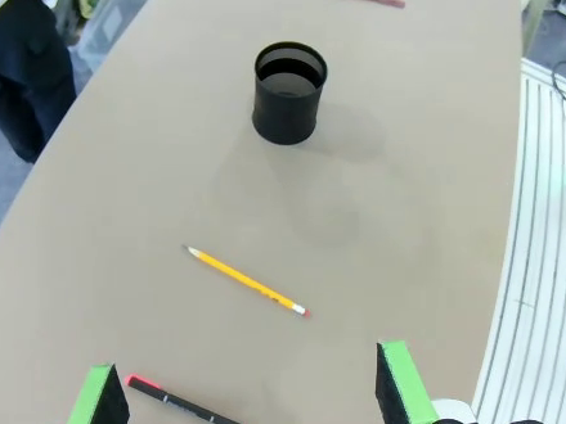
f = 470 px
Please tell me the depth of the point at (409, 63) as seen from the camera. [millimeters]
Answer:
658 mm
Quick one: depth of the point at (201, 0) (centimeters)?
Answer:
68.0 cm
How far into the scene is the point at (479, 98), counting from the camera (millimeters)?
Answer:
645 mm
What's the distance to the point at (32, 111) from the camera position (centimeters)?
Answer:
126.5 cm
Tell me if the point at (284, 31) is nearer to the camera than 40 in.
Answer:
Yes
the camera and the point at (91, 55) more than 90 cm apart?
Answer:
Yes
